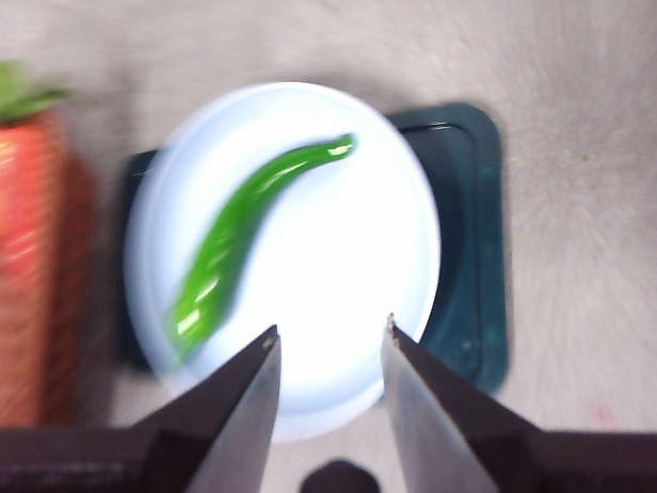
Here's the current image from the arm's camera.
Need to know if the spot at (607, 26) is further from the camera than the pepper at (244, 229). Reply YES or NO. -> NO.
Which sits closer to the camera, the spot at (403, 18) or the spot at (122, 126), in this frame? Tell me briefly. -> Going with the spot at (403, 18).
Say which is nearer to the lens: the spot at (126, 422) or the spot at (163, 348). Tell me briefly. -> Looks like the spot at (163, 348).
Say the depth of the spot at (115, 244). Measure in centimetres. Tell me briefly. -> 36.3 cm or so.
How far does the spot at (320, 248) lie from the point of view of this shot? Measure in centimetres. Tell me briefly. -> Approximately 28.4 cm.
